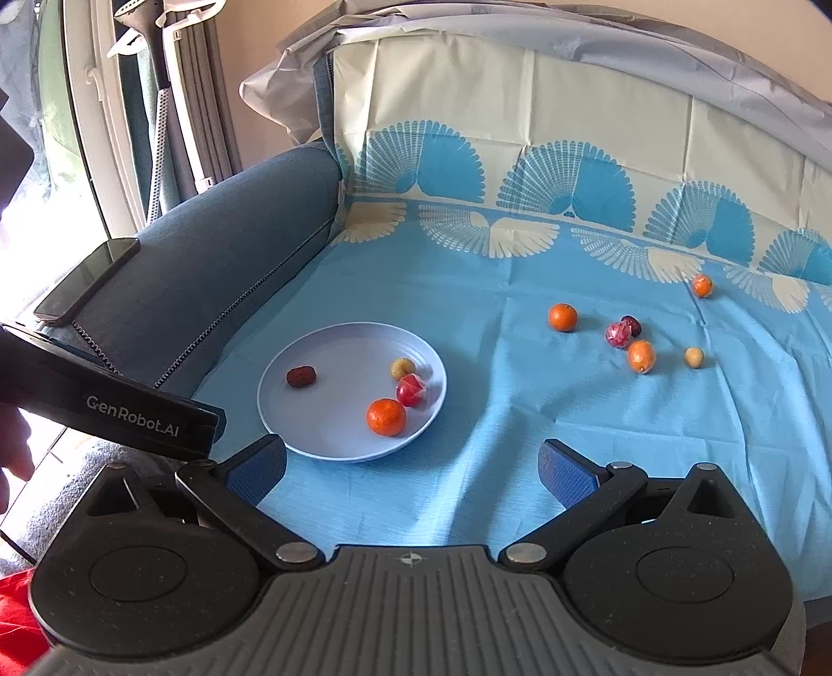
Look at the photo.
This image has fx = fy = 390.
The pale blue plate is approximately 19.8 centimeters in width.
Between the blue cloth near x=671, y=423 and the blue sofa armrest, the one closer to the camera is the blue cloth.
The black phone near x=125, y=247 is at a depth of 37.4 centimeters.
